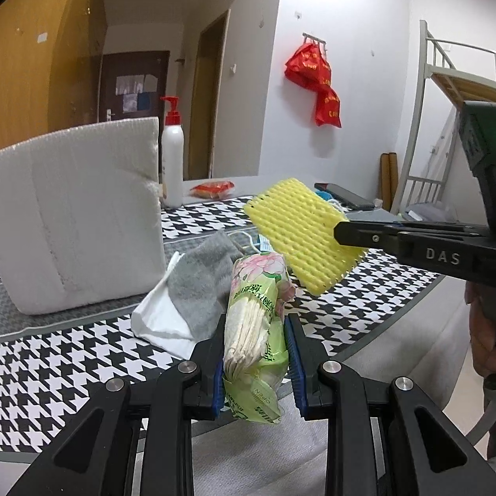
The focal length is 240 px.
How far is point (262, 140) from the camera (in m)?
1.37
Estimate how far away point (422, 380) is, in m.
0.16
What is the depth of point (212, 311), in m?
0.20
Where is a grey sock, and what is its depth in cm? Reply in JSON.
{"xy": [198, 283], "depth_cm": 21.6}
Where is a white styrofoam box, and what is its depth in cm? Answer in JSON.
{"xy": [69, 203], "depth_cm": 14.1}
